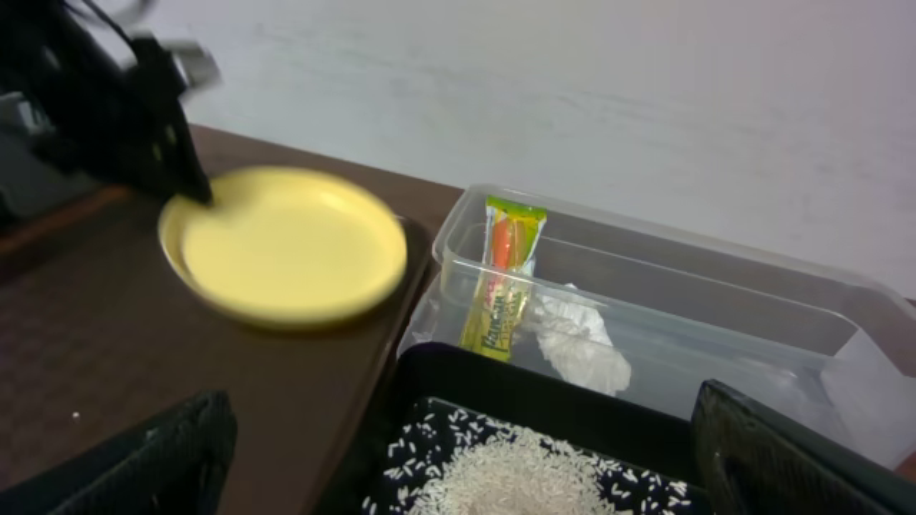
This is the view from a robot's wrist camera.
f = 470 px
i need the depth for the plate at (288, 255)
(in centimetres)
38.3 centimetres
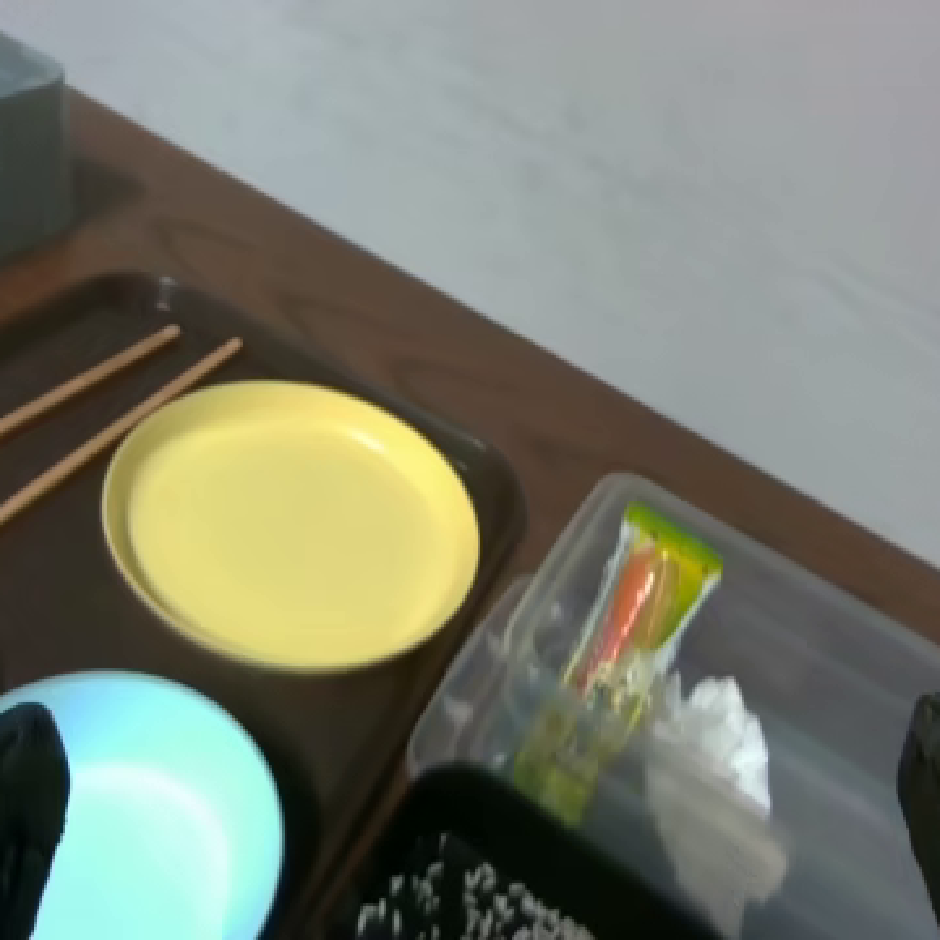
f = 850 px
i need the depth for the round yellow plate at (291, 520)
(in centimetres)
43.3 centimetres
